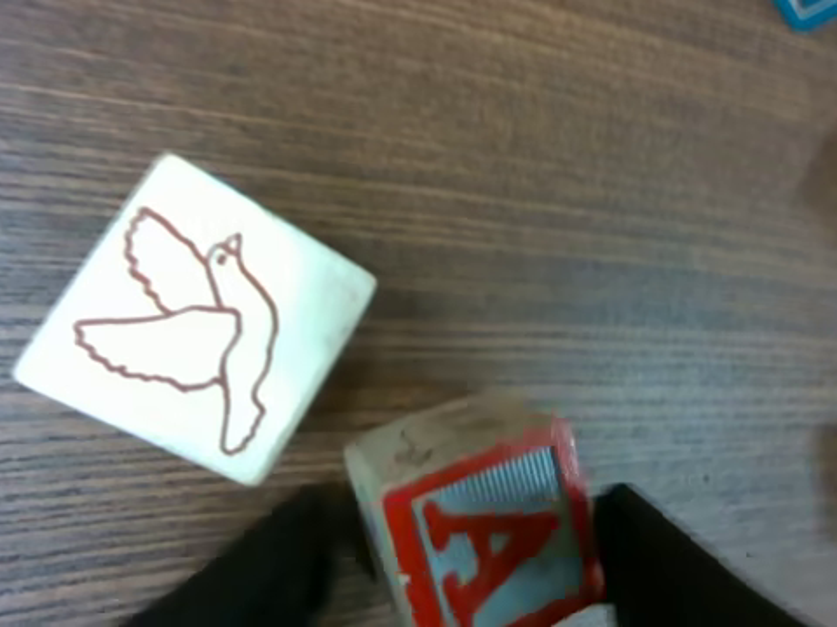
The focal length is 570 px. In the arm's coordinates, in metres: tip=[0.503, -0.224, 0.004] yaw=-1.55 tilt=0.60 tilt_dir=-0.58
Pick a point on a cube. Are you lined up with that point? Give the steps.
Cube: pixel (485, 507)
Going straight down, the gripper lands at: (462, 514)
Gap right in the picture ≈ -0.004 m
Gap up in the picture ≈ 0.007 m
Picture right, in the arm's axes = (cos(yaw), sin(yaw)) = (cos(-1.55), sin(-1.55)) = (0.021, -1.000)
Picture up, in the arm's axes = (-sin(yaw), cos(yaw)) = (1.000, 0.021)
Move = gap right × picture right + gap up × picture up = -0.004 × (0.021, -1.000) + 0.007 × (1.000, 0.021) = (0.007, 0.004) m
Target = tip + move = (0.503, -0.224) + (0.007, 0.004) = (0.510, -0.220) m
Distance to move = √(0.007² + 0.004²) = 0.008 m
Lined up (within 0.02 m)? 0.008 < 0.02, so yes
